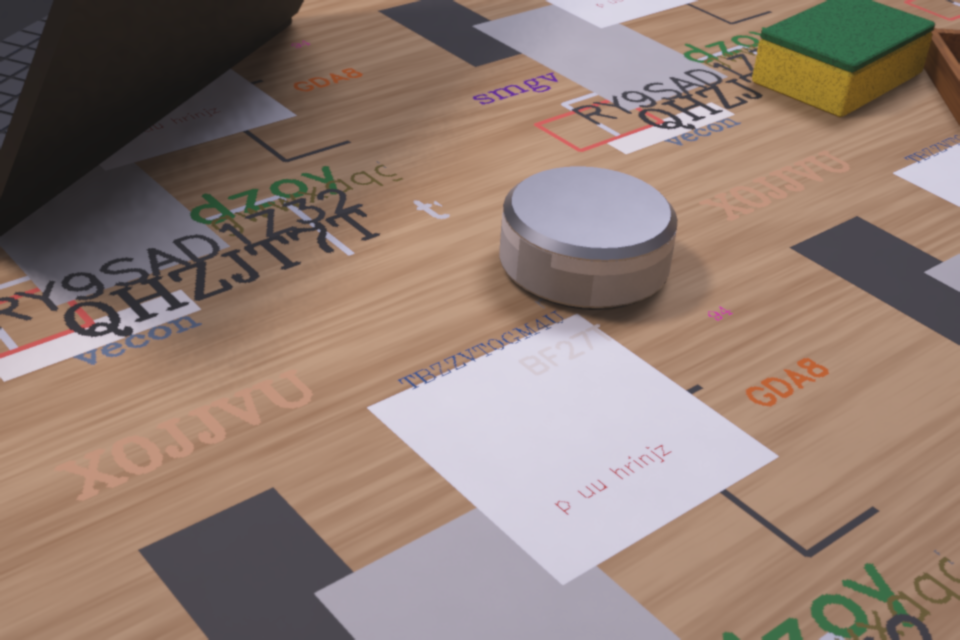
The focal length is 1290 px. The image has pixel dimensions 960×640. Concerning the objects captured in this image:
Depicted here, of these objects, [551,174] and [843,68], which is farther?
[843,68]

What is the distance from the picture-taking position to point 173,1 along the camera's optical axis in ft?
2.072

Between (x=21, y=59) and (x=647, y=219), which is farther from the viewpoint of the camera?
(x=21, y=59)

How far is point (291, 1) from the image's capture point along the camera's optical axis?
83.1 cm

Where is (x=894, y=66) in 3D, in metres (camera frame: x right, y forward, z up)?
(0.263, 0.819, 0.161)

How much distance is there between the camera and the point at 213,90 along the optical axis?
78.0cm

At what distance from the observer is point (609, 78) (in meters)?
0.826

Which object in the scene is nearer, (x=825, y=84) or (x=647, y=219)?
(x=647, y=219)

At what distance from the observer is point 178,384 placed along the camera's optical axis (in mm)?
550

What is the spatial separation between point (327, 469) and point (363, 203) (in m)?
0.208

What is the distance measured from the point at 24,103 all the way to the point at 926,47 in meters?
0.571

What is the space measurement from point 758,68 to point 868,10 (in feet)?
0.303

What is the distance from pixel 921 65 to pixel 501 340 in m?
0.423

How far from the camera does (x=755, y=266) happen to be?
2.141 feet

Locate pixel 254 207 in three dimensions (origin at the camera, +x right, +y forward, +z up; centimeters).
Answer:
(-11.7, 67.2, 5.9)

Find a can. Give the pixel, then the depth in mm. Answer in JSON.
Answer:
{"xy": [587, 237], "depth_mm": 599}

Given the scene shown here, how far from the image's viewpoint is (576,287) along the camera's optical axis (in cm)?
60.1

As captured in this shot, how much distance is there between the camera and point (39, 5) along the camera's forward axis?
839 mm
